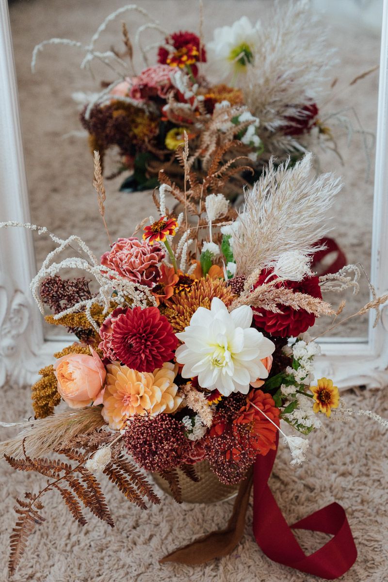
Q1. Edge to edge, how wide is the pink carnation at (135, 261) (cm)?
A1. ~6.8cm

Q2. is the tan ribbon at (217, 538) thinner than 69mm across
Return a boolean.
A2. true

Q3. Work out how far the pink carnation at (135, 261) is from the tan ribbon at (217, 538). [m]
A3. ~0.409m

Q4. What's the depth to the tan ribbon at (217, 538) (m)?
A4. ~1.074m

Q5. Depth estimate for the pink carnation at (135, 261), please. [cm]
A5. ~94.5cm

